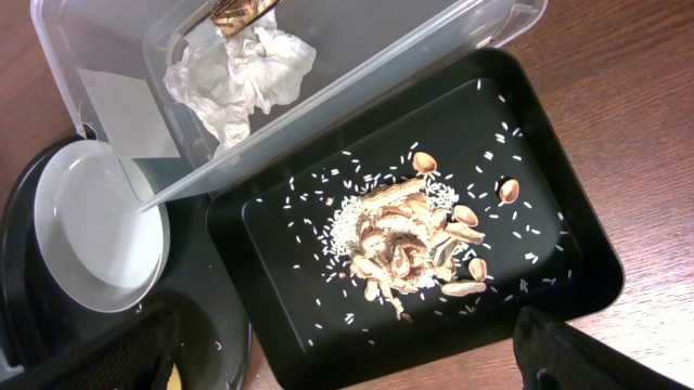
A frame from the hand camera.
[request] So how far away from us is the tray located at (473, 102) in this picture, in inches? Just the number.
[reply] 10.7
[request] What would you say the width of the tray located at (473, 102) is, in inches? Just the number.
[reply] 11.0
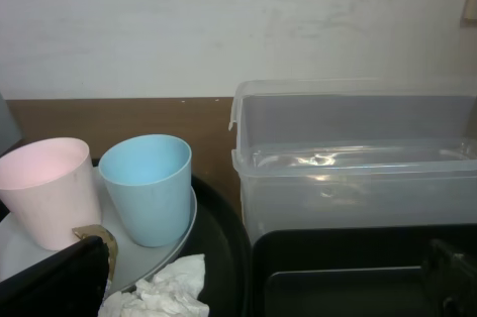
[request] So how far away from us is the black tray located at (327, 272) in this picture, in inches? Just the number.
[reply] 11.3
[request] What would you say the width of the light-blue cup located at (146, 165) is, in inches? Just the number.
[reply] 2.5
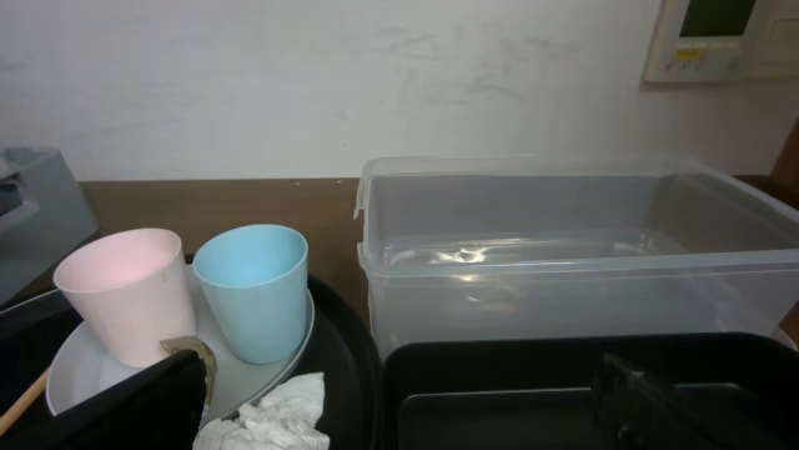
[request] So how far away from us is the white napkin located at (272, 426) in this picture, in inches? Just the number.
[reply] 9.1
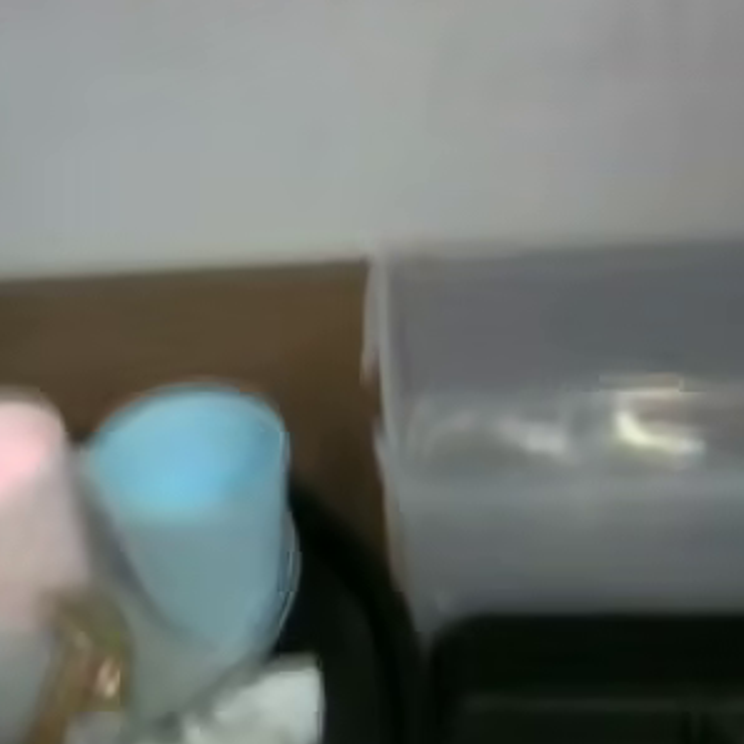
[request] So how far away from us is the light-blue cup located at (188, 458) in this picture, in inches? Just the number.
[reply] 14.0
